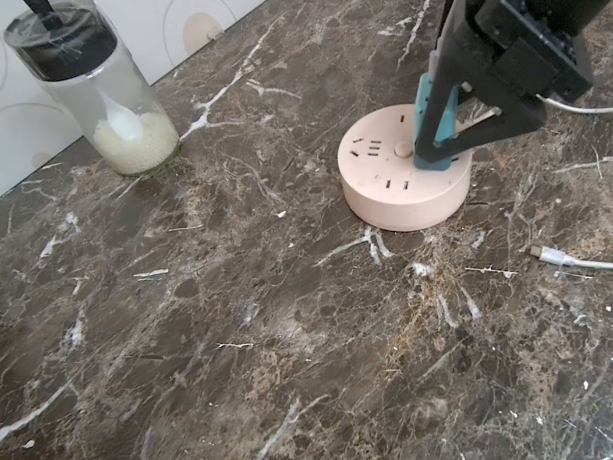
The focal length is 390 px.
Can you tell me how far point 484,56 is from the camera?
7.64 inches

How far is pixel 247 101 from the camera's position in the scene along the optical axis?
0.426 m

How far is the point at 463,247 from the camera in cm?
26.2

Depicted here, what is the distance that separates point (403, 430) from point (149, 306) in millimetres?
198

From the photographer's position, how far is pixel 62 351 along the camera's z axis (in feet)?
0.995

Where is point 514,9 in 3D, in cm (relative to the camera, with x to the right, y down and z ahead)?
(9.4, -9.3, 17.0)

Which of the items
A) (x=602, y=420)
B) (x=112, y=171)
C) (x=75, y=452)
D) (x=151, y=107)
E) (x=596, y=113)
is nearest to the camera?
(x=602, y=420)

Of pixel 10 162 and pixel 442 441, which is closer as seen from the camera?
pixel 442 441

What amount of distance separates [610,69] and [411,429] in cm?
35.1

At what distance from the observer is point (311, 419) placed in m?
0.224

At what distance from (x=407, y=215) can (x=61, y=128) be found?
1.276ft

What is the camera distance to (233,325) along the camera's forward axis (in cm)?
27.7

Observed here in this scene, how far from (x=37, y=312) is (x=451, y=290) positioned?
0.983ft

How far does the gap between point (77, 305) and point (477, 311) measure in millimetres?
286

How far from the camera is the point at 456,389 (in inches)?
8.21

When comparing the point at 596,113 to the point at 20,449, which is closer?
the point at 20,449

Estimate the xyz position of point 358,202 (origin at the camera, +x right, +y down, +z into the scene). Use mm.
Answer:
(39, -18, 286)

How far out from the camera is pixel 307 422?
8.84 inches

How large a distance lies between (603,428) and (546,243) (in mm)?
117

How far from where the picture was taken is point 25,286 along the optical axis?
0.350 meters

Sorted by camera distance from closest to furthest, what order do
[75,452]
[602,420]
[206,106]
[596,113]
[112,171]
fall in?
[602,420], [75,452], [596,113], [112,171], [206,106]

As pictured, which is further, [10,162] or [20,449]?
[10,162]

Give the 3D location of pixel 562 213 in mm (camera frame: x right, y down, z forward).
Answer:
(184, -12, 254)
